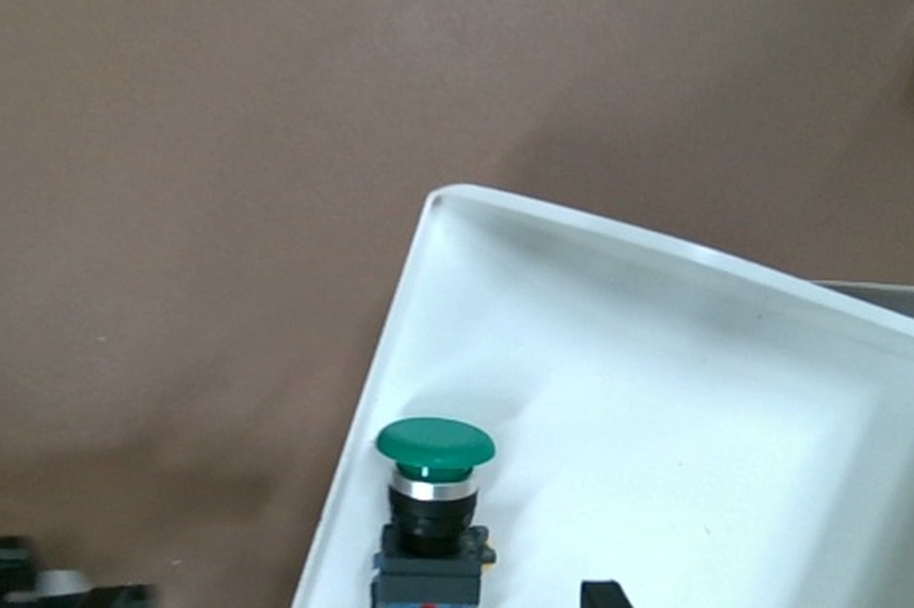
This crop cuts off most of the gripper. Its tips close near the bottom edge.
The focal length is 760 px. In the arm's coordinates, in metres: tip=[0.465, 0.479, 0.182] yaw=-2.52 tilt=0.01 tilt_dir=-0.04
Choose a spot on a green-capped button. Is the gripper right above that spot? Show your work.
Green-capped button: pixel (434, 450)
Where the gripper would land: (373, 469)
Error right in the image ≈ 0.019 m
Error up in the image ≈ 0.013 m
Image right, in the arm's axes = (cos(yaw), sin(yaw)) = (cos(-2.52), sin(-2.52)) = (-0.813, -0.582)
Image up, in the arm's axes = (-sin(yaw), cos(yaw)) = (0.582, -0.813)
Move = error right × image right + error up × image up = 0.019 × (-0.813, -0.582) + 0.013 × (0.582, -0.813) = (-0.008, -0.022) m
New position = tip + move = (0.465, 0.479) + (-0.008, -0.022) = (0.457, 0.457) m
Distance to move = √((-0.008)² + (-0.022)²) = 0.023 m
Lined up (within 0.02 m)? 0.023 ≥ 0.02, so no
